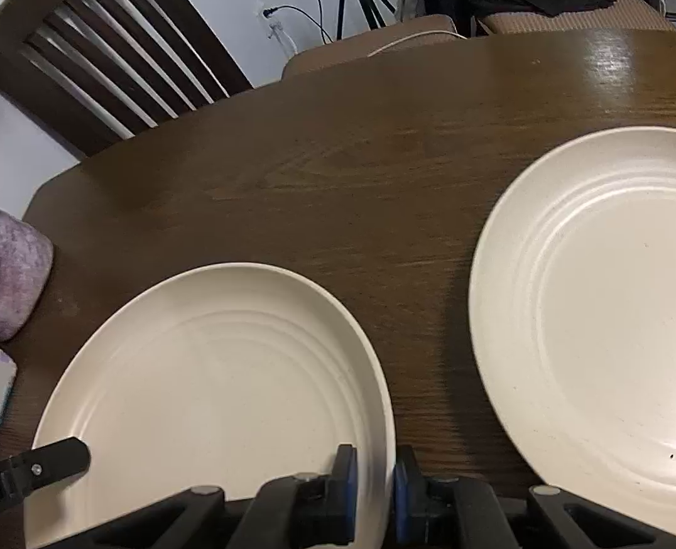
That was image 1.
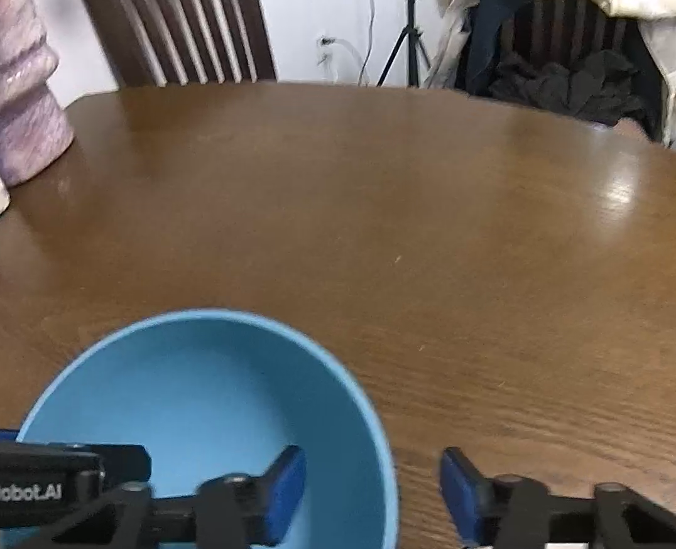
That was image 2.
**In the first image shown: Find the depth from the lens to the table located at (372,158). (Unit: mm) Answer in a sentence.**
Its depth is about 290 millimeters.

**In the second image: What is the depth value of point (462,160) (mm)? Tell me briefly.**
Close to 363 millimeters.

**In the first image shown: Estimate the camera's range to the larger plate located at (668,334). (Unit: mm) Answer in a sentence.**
I'd estimate 165 millimeters.

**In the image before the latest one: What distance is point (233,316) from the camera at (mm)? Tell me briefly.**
About 203 millimeters from the camera.

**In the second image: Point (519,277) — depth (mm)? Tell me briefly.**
Somewhere near 274 millimeters.

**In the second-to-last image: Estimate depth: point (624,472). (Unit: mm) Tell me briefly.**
Depth: 145 millimeters.

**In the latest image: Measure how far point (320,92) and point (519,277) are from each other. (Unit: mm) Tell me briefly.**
Looks like 309 millimeters.

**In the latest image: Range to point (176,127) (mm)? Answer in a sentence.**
The depth is 461 millimeters.

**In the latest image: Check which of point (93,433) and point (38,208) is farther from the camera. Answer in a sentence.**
Point (38,208) is farther.

